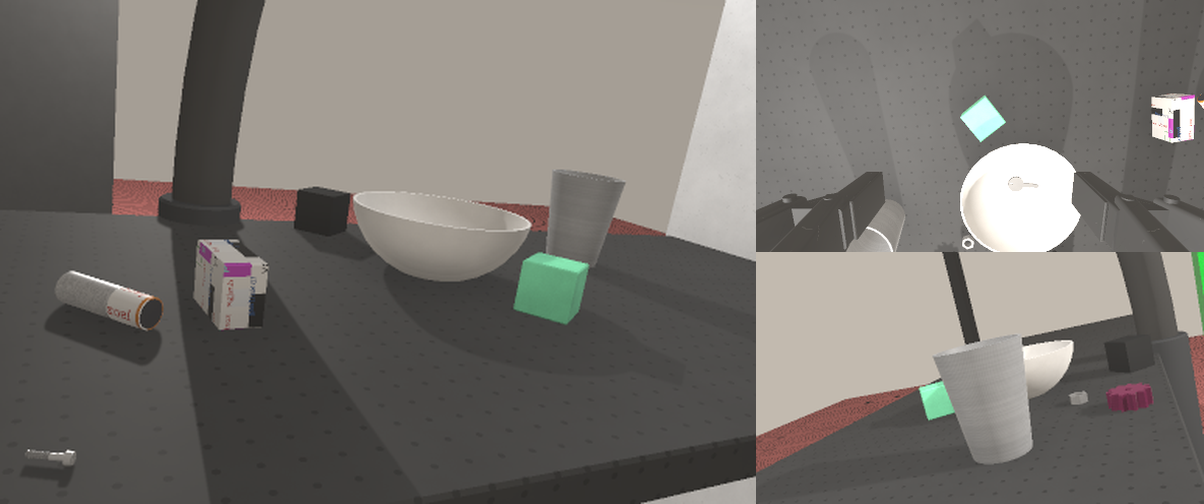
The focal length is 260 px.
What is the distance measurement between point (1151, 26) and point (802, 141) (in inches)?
21.65

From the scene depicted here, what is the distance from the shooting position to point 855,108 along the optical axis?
0.405 meters

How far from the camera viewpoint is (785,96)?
0.400 meters

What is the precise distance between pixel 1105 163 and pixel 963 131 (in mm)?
231

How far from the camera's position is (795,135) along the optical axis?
1.346 ft

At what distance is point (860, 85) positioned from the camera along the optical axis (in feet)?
1.311

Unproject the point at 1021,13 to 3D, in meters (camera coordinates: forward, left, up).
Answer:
(0.387, -0.056, 0.155)

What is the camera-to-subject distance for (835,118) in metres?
0.407

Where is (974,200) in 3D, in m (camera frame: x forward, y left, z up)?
(0.406, 0.010, -0.118)

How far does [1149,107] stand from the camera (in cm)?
41.1

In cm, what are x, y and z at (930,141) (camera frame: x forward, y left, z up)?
(41.5, 8.1, -2.6)

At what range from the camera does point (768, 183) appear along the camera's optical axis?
1.387 feet

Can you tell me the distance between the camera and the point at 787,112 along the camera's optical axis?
40.4 centimetres

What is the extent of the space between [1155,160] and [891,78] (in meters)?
0.429

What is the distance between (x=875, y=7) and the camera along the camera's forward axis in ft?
1.255
